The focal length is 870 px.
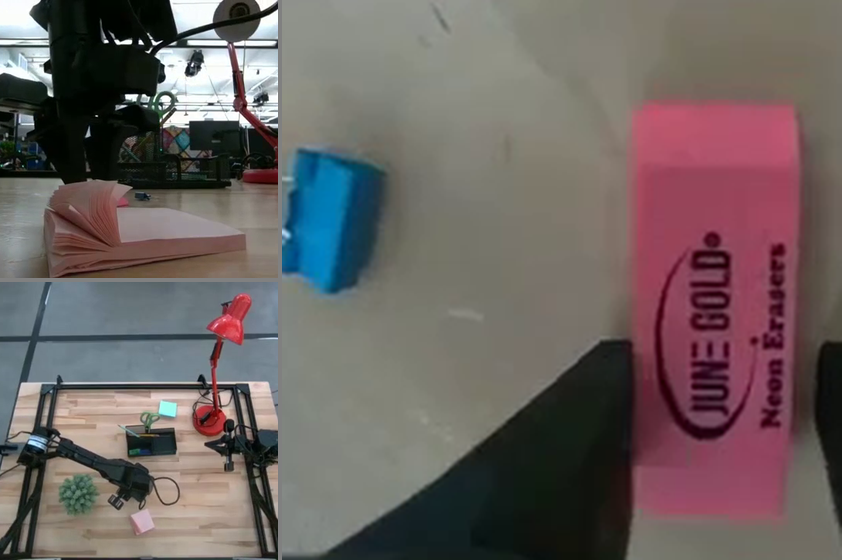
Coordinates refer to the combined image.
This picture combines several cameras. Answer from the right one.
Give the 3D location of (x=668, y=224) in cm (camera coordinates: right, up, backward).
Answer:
(1.3, 0.7, -10.3)

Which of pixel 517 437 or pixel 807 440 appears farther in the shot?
pixel 807 440

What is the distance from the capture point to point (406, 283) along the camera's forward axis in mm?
115

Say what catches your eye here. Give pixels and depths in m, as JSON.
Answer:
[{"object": "pink eraser", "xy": [719, 283], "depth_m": 0.104}, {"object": "blue binder clip", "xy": [294, 216], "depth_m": 0.110}]

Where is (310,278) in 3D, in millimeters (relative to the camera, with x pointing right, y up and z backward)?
(-30, 0, -110)

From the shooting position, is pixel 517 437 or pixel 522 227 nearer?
pixel 517 437

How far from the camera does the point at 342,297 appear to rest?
0.117 meters

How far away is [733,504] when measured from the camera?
109 mm

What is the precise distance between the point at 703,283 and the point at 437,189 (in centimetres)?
3.5

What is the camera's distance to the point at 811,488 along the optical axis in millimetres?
115

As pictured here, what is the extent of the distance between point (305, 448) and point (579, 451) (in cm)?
6.0

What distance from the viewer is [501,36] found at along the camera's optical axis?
0.105 metres

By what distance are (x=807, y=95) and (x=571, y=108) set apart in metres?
0.029

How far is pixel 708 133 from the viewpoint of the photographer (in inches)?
4.03

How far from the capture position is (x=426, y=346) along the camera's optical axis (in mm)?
117

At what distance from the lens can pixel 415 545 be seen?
0.203 ft
